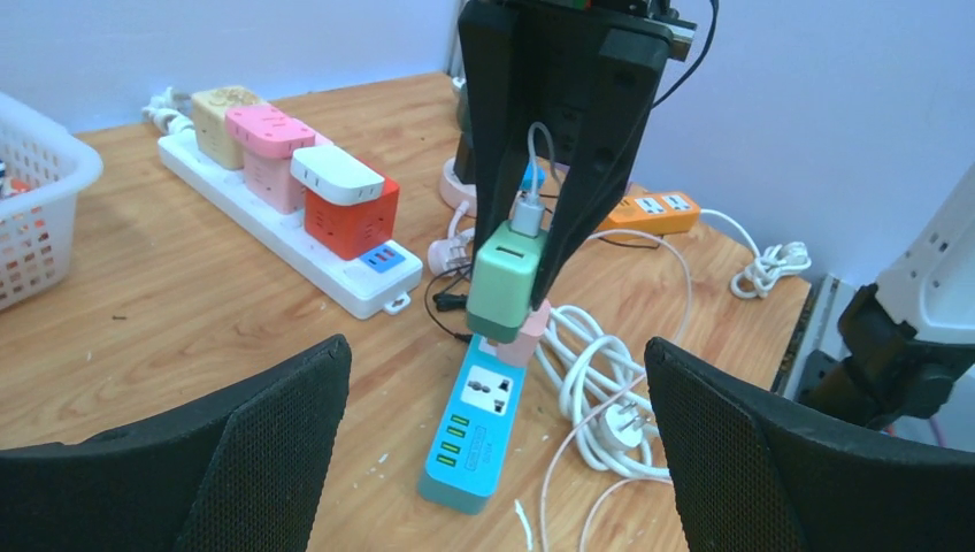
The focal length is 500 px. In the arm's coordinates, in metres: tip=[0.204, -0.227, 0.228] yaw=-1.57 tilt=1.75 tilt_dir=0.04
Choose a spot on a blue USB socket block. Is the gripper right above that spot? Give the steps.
Blue USB socket block: at (465, 459)
Spot straight below the gripper: below the image
Error right in the image ~ 0.022 m
Error up in the image ~ 0.074 m
Image right, in the arm's axes = (cos(yaw), sin(yaw)) = (cos(-1.57), sin(-1.57)) = (0.001, -1.000)
Image up, in the arm's axes = (-sin(yaw), cos(yaw)) = (1.000, 0.001)
Move = error right * image right + error up * image up = 0.022 * (0.001, -1.000) + 0.074 * (1.000, 0.001) = (0.074, -0.022) m
New position = tip + move = (0.204, -0.227) + (0.074, -0.022) = (0.278, -0.249) m
Length of the move = sqrt(0.074**2 + (-0.022)**2) = 0.077 m
Lined up (within 0.02 m)? 0.077 >= 0.02, so no
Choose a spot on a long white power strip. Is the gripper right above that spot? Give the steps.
Long white power strip: at (367, 282)
Spot straight below the gripper: below the image
Error right in the image ~ -0.074 m
Error up in the image ~ 0.224 m
Image right, in the arm's axes = (cos(yaw), sin(yaw)) = (cos(-1.57), sin(-1.57)) = (0.001, -1.000)
Image up, in the arm's axes = (-sin(yaw), cos(yaw)) = (1.000, 0.001)
Move = error right * image right + error up * image up = -0.074 * (0.001, -1.000) + 0.224 * (1.000, 0.001) = (0.224, 0.074) m
New position = tip + move = (0.204, -0.227) + (0.224, 0.074) = (0.428, -0.153) m
Length of the move = sqrt(0.224**2 + 0.074**2) = 0.236 m
Lined up (within 0.02 m)? 0.236 >= 0.02, so no
